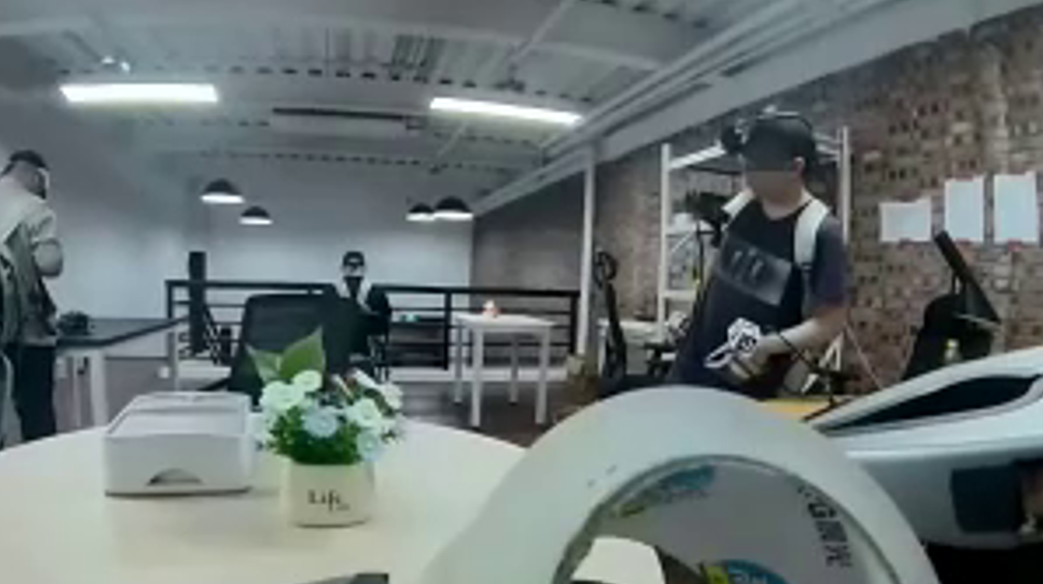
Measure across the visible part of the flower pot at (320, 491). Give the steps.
Actual size ≈ 10.9 cm
Opposite edges: (281, 494), (372, 494)
Size in pixels = 372 - 281 = 91 px
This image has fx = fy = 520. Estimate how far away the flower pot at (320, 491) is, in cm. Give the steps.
Depth = focal length · actual size / size in pixels = 520 · 10.9 / 91 = 62.3 cm
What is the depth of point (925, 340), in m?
1.798
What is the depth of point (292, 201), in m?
5.354
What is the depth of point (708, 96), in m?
3.622
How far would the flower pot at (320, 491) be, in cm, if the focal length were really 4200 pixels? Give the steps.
Depth = focal length · actual size / size in pixels = 4200 · 10.9 / 91 = 503.1 cm
